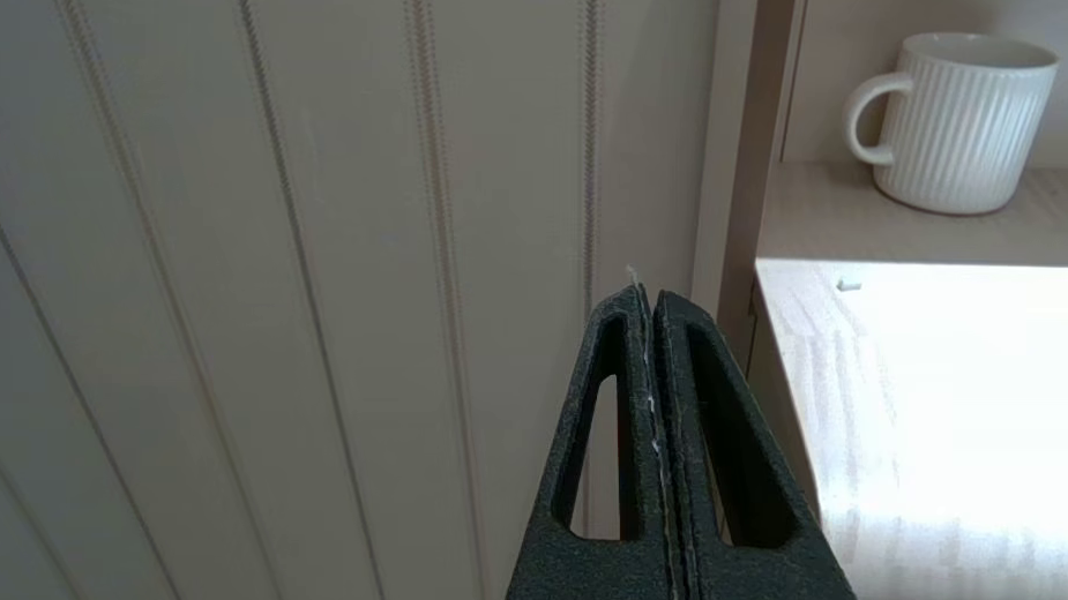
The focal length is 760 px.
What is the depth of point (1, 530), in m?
0.899
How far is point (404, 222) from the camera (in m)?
0.655
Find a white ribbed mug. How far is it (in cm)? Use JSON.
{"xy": [970, 83], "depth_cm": 46.3}
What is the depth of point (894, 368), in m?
0.347
